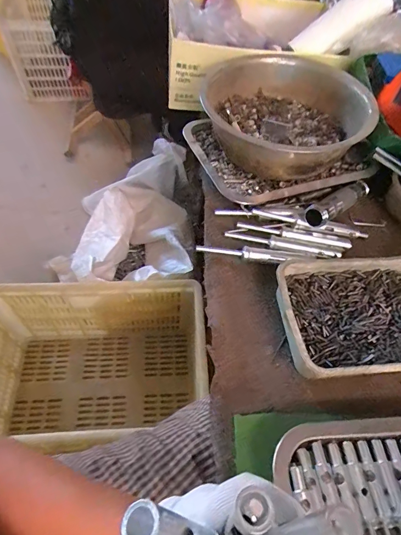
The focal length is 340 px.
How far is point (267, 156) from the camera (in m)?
0.435
